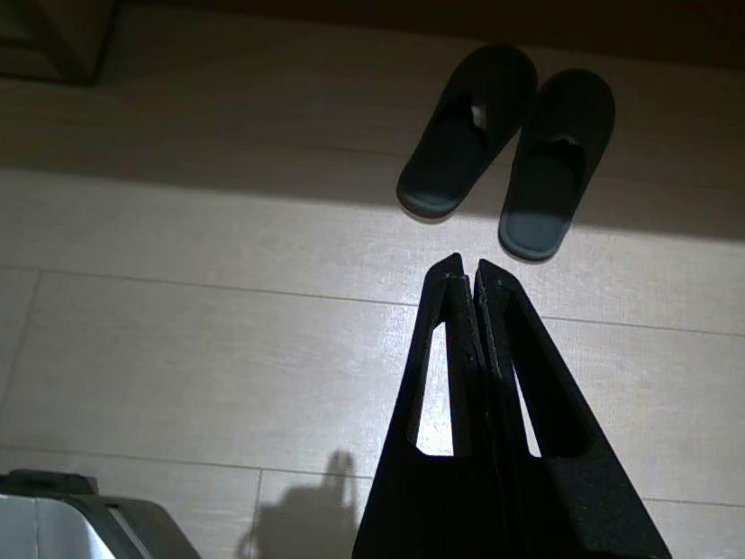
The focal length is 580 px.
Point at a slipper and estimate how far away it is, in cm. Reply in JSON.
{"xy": [490, 91], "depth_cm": 72.4}
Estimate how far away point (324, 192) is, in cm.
71.1
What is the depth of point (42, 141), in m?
0.705
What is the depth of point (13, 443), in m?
0.603
